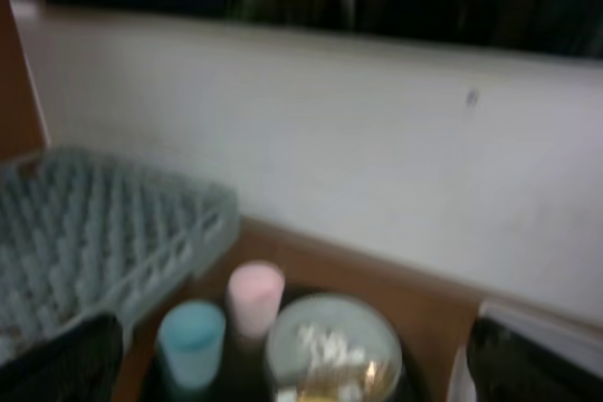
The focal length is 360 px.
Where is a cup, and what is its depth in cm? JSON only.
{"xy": [190, 335], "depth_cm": 46.8}
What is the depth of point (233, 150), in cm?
77.1
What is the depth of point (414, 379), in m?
0.483
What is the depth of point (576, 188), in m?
0.542
